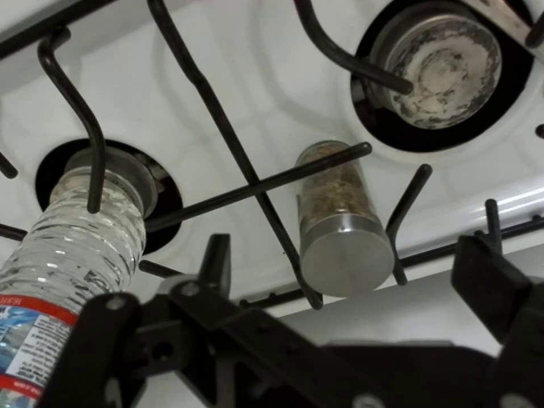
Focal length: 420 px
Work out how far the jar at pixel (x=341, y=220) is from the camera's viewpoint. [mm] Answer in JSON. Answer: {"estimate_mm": 194}
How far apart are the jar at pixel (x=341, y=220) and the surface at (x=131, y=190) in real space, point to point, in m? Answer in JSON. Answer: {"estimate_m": 0.150}
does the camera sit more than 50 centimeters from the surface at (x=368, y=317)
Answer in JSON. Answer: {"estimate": false}
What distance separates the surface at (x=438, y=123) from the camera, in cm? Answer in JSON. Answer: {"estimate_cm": 23.6}
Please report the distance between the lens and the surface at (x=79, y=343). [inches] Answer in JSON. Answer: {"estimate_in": 3.6}
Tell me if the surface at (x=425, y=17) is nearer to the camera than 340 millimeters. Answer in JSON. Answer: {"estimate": true}
